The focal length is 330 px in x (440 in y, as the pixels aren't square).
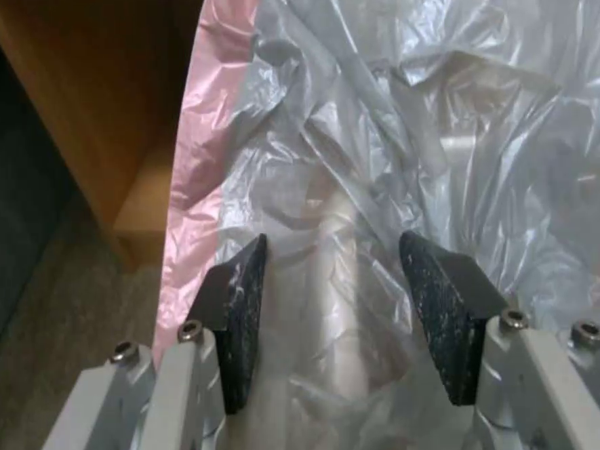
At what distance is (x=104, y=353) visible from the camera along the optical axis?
404mm

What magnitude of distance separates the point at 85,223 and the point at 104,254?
5.9 cm

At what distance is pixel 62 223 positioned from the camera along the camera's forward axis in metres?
0.488

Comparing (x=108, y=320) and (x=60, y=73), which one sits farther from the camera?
(x=108, y=320)

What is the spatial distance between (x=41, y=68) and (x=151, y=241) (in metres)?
0.178

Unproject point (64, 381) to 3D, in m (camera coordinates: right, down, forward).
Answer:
(-0.278, 0.139, 0.391)

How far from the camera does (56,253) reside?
466mm

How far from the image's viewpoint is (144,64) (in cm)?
45.4

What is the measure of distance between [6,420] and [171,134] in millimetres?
328

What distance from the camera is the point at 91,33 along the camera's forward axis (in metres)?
0.359

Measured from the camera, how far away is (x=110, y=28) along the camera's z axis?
1.268 ft

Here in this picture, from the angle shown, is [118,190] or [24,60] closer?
[24,60]

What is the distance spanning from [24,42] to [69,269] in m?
0.248

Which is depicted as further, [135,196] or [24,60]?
[135,196]

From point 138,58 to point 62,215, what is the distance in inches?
8.33

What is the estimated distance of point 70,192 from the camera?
0.498 metres

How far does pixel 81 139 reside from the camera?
35.2 cm

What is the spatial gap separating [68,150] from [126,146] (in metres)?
0.090

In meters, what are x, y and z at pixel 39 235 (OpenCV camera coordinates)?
(-0.356, 0.011, 0.455)

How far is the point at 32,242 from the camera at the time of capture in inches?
17.55

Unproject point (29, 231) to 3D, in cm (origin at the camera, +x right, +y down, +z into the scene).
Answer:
(-35.6, 0.6, 43.9)
